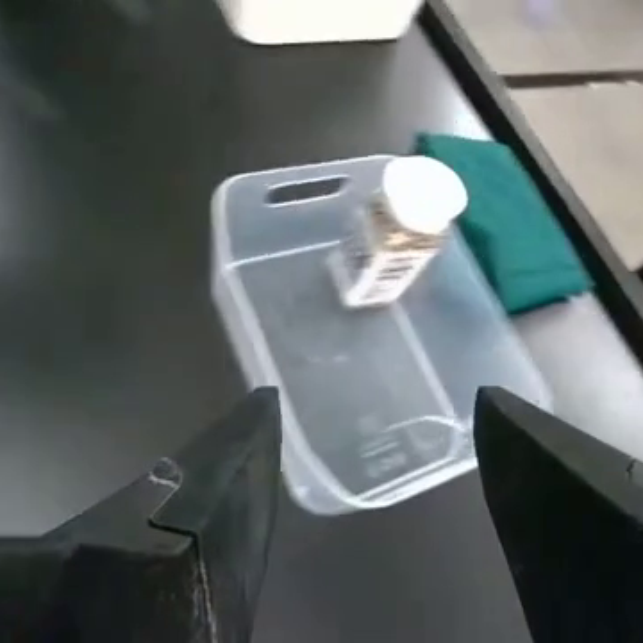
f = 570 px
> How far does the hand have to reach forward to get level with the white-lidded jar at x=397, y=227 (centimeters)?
24.3 cm
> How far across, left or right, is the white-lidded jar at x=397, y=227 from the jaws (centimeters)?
2.7 cm right
